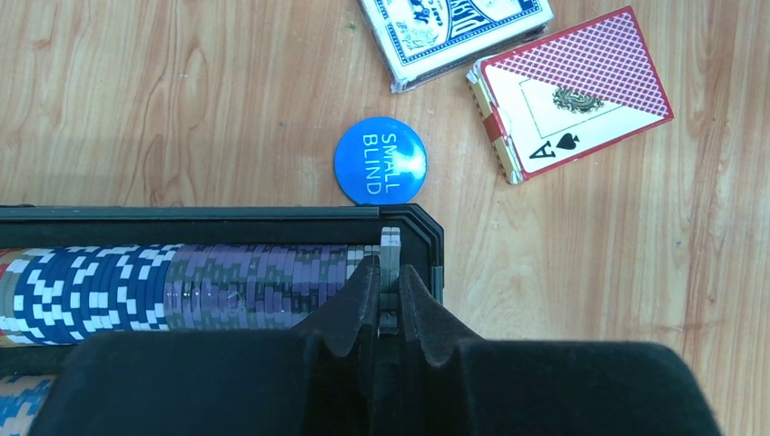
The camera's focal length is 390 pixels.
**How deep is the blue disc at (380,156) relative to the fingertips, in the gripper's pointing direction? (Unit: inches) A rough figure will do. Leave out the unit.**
3

